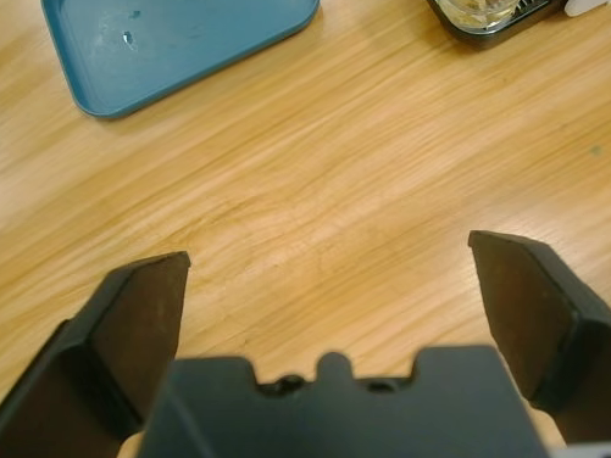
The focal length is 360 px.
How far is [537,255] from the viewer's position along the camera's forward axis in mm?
83

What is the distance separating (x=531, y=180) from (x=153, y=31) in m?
0.357

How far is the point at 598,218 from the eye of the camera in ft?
0.900

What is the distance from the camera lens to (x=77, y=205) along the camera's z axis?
34.6 centimetres

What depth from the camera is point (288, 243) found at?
0.310 meters

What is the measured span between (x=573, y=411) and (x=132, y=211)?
1.130ft

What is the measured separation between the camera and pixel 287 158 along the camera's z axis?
1.066ft

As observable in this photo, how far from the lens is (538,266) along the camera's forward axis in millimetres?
80

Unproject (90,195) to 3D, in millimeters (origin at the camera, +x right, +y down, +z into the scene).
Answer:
(-192, -29, 346)

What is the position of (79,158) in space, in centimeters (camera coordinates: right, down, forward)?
(-20.4, -6.2, 35.4)

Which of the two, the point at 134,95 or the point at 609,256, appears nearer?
the point at 609,256

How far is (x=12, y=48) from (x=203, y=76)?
0.202 meters

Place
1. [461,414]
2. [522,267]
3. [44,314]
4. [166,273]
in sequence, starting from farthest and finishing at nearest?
[44,314] → [166,273] → [522,267] → [461,414]

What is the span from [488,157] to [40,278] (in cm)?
40.3

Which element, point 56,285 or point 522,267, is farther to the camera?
point 56,285

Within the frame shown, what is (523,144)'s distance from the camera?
296 mm

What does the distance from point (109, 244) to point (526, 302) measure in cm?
33.8

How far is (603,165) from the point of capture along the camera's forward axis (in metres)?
0.282

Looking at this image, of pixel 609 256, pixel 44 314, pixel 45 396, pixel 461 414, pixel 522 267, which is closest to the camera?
pixel 461 414

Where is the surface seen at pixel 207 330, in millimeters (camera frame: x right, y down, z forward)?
(-83, 87, 305)

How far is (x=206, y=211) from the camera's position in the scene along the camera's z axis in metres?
0.327

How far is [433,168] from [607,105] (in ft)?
0.490

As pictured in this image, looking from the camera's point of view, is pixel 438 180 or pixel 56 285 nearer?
pixel 438 180
